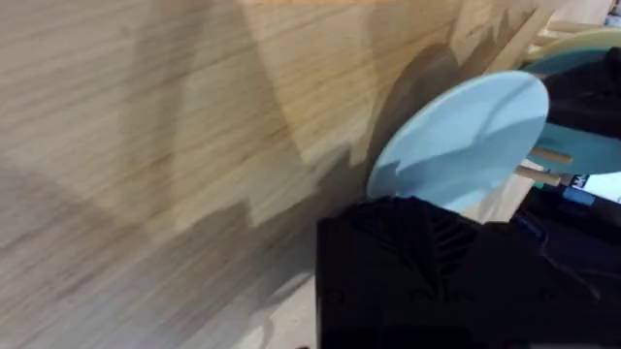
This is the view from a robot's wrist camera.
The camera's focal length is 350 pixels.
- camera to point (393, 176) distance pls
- 18.9 centimeters
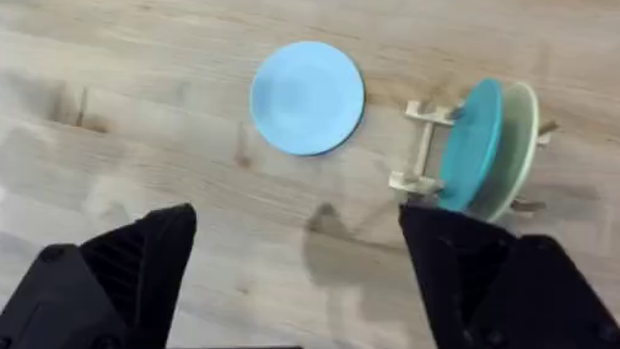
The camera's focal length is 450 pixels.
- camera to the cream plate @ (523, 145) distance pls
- 31.7 centimeters
